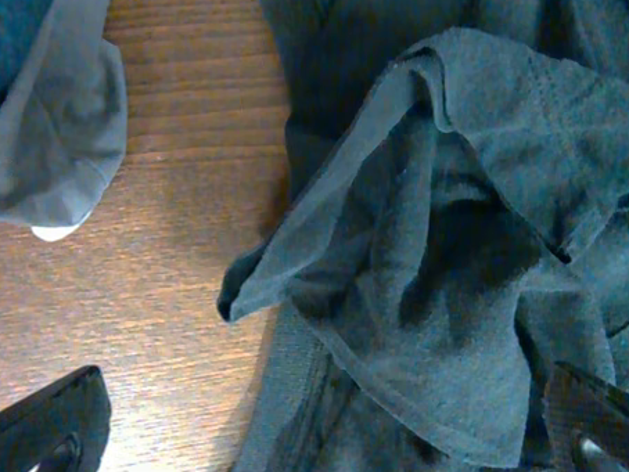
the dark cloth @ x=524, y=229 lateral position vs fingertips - Right 7.0 cm
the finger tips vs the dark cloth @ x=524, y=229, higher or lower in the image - Lower
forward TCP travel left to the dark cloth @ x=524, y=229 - 7.4 cm
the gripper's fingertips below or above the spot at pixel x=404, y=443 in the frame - Above
